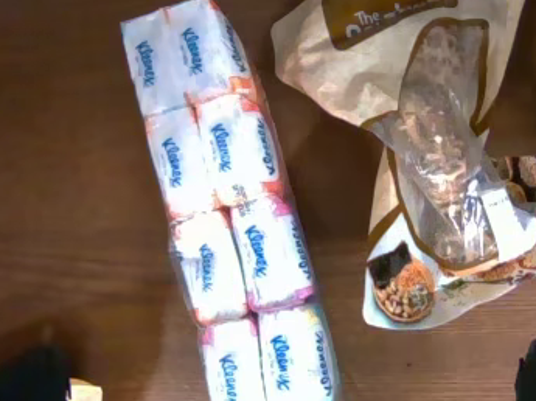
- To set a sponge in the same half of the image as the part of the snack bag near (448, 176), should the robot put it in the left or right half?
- Right.
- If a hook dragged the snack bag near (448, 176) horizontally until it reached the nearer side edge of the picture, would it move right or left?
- Right.
